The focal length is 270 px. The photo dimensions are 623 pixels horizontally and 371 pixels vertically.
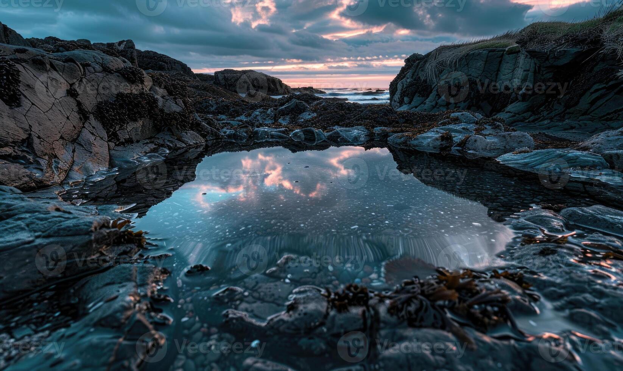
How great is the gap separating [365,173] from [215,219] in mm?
5043

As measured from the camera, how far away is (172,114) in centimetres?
1323

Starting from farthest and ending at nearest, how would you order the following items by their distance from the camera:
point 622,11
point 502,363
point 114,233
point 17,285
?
point 622,11
point 114,233
point 17,285
point 502,363

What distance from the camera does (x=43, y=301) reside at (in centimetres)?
318

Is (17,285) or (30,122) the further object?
(30,122)

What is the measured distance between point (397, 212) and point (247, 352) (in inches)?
162

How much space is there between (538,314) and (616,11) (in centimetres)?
2315

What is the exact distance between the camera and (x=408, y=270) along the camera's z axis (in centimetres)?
386

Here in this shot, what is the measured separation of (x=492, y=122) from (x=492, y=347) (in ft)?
46.0

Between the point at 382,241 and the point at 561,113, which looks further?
the point at 561,113

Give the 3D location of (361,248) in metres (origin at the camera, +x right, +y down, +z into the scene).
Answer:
(0.81, 1.02, 4.42)

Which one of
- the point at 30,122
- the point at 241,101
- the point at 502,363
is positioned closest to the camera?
the point at 502,363

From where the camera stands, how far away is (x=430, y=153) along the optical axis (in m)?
11.8

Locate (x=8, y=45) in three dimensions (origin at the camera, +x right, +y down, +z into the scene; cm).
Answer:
(-942, -437, 850)

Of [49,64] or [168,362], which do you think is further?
[49,64]

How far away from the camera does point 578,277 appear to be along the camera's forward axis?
3293 millimetres

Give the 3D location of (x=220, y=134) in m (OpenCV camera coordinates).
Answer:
(-5.31, -2.99, 15.92)

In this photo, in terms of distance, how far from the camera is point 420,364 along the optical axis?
93.0 inches

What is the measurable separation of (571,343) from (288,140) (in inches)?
548

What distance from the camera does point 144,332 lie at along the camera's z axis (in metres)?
2.71

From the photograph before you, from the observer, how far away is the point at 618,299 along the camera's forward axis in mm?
2928

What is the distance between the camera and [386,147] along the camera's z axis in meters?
13.3

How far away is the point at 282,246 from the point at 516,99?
20.2 m
